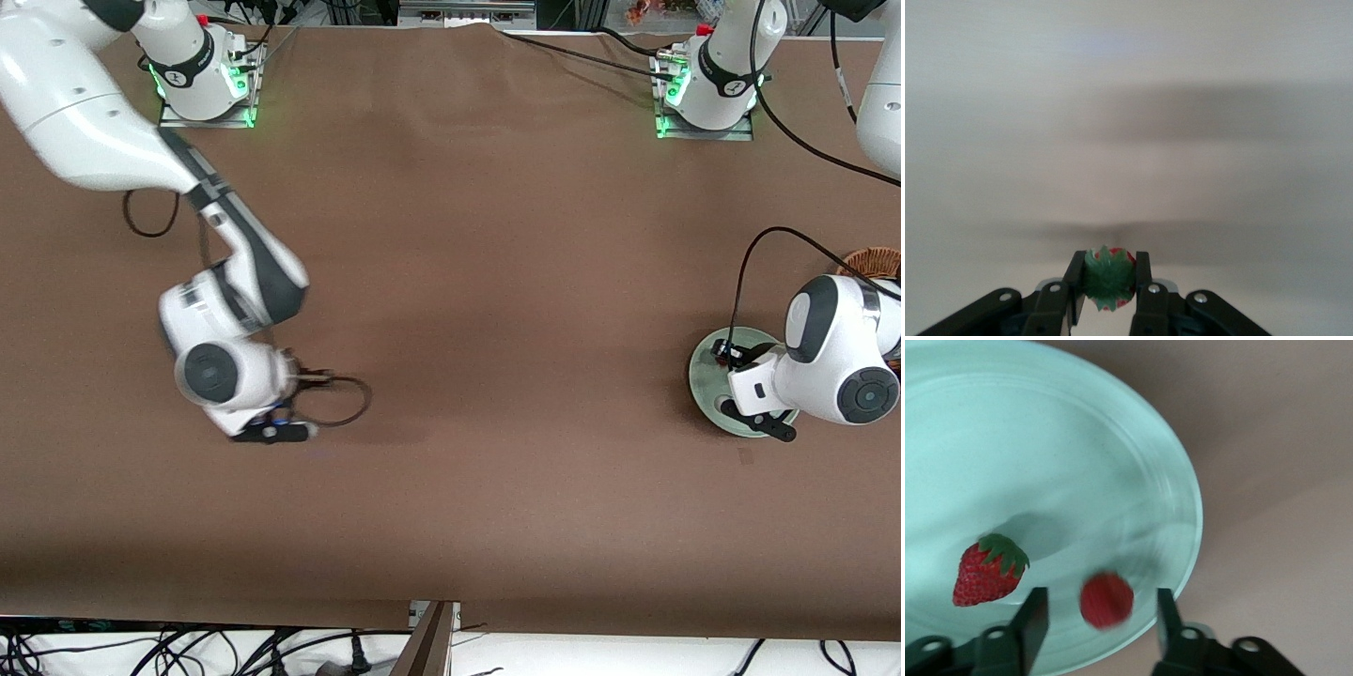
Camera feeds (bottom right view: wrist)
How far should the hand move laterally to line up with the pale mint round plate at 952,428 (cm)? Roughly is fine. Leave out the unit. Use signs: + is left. 7
